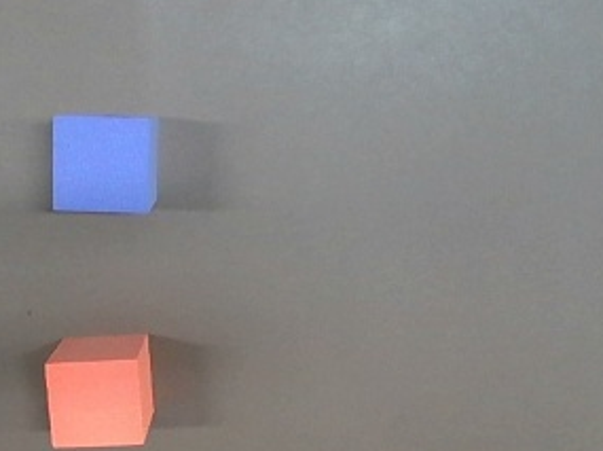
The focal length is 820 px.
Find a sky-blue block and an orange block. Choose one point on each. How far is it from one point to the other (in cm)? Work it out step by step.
Sky-blue block: at (102, 151), depth ≈ 51.0 cm
Orange block: at (102, 405), depth ≈ 54.0 cm
Gap across the image ≈ 16.4 cm
Depth gap = 54.0 − 51.0 = 3.0 cm
Straight-line distance = √(gap across the image² + depth gap²) = √(16.4² + 3.0²) = 16.7 cm
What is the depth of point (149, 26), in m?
0.55
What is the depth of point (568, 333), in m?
0.59
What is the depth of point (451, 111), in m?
0.56
